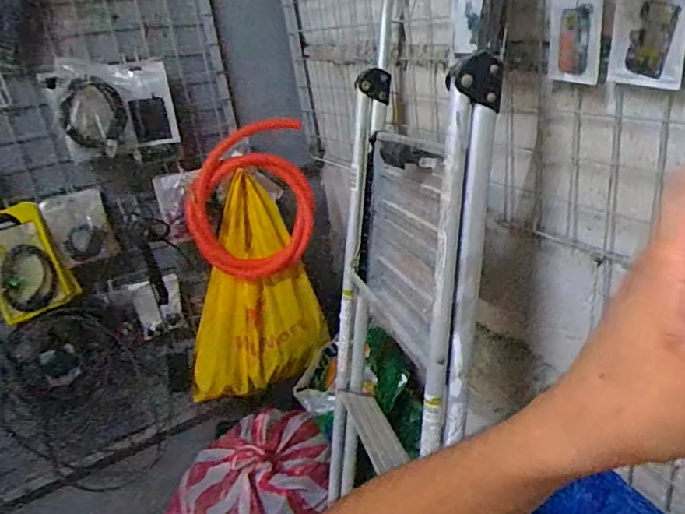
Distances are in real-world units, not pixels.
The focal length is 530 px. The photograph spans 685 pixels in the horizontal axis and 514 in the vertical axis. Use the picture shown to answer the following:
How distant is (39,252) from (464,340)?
0.73 metres

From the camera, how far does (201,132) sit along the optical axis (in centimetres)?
111.0

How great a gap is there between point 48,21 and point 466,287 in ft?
2.51

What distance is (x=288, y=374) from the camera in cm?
118.6

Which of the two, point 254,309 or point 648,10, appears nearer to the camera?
point 648,10

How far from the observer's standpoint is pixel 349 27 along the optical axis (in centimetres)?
95.7

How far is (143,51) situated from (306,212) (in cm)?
43.4

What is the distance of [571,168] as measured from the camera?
2.090 feet

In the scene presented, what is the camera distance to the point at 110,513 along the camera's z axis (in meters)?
1.18

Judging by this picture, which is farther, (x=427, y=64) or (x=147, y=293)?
(x=147, y=293)

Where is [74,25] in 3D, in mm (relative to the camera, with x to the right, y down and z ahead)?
(-430, -373, 875)

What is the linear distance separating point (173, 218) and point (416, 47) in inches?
22.04

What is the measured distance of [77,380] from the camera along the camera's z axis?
1.09m

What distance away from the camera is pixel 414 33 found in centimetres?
82.8

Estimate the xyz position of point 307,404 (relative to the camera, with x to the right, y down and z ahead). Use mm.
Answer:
(-69, 292, 1052)

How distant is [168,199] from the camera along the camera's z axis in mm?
1065

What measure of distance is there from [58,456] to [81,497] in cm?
10.5

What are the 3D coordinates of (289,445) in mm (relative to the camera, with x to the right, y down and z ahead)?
(-109, 389, 1097)

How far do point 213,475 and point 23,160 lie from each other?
0.69 m

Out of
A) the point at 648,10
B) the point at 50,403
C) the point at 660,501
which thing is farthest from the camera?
the point at 50,403

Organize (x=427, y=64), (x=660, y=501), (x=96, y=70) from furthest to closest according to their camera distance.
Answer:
(x=96, y=70), (x=427, y=64), (x=660, y=501)

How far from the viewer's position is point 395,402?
1.05 m
